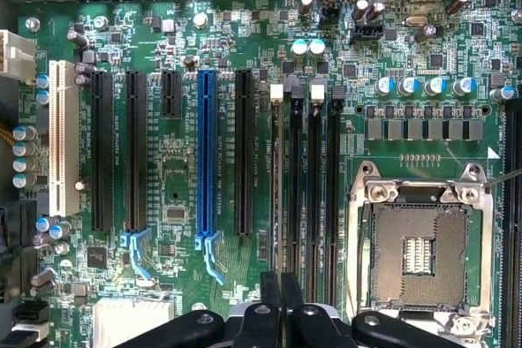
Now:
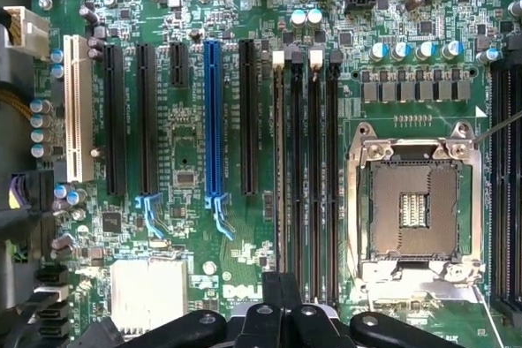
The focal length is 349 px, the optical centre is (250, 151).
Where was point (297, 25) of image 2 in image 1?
[298, 55]
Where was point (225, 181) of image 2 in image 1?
[218, 218]
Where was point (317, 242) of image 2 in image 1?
[314, 287]
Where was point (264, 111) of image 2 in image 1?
[261, 145]
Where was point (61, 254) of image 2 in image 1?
[41, 291]
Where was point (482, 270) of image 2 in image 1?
[492, 324]
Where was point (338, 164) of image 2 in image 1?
[339, 205]
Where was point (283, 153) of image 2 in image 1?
[280, 190]
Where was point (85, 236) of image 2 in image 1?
[68, 271]
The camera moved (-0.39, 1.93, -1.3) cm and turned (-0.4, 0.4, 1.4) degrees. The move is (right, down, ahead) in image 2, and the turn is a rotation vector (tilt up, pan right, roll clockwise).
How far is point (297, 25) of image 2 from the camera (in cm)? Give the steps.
In image 1: (298, 55)
Lens distortion: small
Corrected for the turn = (298, 55) rotated by (0.4, -0.4, -1.4) degrees = (293, 51)
Parallax in y = 51 − 25 = 26 px
Pixels from centre = 51 − 151 = -100 px
Depth = (focal length × move down − pixels from centre × move ahead) / parallax = (349 × 1.93 − (-100) × (-1.3)) / 26 = (673.57 − 130) / 26 = 543.57 / 26 = 20.9 cm
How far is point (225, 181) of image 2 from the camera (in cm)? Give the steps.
In image 1: (218, 218)
Lens distortion: small
Corrected for the turn = (218, 218) rotated by (0.4, -0.4, -1.4) degrees = (217, 216)
Parallax in y = 216 − 181 = 35 px
Pixels from centre = 216 − 151 = 65 px
Depth = (focal length × move down − pixels from centre × move ahead) / parallax = (349 × 1.93 − 65 × (-1.3)) / 35 = (673.57 − (-84.5)) / 35 = 758.07 / 35 = 21.7 cm
